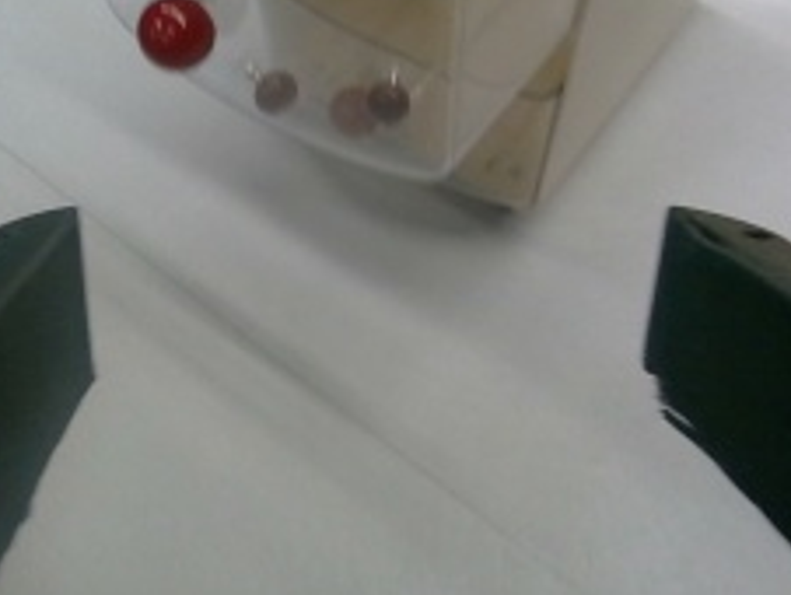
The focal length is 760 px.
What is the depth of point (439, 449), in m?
0.245
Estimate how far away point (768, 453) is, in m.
0.078
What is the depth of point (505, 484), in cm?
23.7
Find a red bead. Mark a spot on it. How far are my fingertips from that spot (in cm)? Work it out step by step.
Where the fingertips would meet: pixel (359, 253), depth ≈ 11.2 cm
Red bead: pixel (173, 26), depth ≈ 16.5 cm
Ahead = object depth − fingertip depth = 16.5 − 11.2 = 5.3 cm
Right of the fingertips ≈ -3.6 cm
Down from the fingertips ≈ -4.6 cm
Total distance = √(ahead² + right² + down²) = √(5.3² + (-3.6)² + (-4.6)²) = 7.9 cm
